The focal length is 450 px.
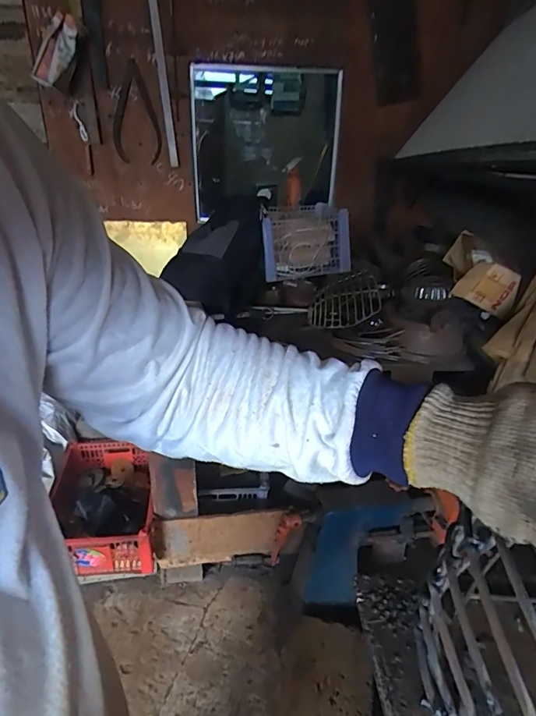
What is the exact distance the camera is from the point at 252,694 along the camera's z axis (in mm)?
1120

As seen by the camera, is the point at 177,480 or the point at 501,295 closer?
the point at 501,295

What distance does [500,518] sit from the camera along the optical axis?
22.3 cm

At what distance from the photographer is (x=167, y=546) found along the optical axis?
4.282ft

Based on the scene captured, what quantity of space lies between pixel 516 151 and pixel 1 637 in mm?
1093

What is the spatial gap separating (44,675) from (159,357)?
0.182 metres

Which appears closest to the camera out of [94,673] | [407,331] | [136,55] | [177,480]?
[94,673]

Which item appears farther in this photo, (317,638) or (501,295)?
(317,638)

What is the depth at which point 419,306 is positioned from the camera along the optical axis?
1101mm

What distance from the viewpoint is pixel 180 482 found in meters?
1.240

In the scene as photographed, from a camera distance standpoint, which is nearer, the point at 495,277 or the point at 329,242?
the point at 495,277

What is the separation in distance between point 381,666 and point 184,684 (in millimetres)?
1034

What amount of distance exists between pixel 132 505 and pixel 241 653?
1.772ft

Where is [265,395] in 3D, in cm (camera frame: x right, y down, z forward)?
(-0.2, 2.6, 30.3)

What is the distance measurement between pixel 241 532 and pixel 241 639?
277 millimetres

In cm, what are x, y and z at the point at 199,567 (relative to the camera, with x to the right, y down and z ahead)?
(-21.6, 65.6, 140.3)

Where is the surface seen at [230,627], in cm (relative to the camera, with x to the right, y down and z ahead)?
(-10.6, 76.9, 127.7)

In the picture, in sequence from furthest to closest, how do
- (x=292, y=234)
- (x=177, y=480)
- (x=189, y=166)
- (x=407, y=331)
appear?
(x=189, y=166) > (x=292, y=234) > (x=177, y=480) > (x=407, y=331)

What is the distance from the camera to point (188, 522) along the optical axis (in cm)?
128.6

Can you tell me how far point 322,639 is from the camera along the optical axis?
1.151 m

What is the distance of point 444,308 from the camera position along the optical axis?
106.3 cm

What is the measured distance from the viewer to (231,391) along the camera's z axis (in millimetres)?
310

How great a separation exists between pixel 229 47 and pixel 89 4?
495mm
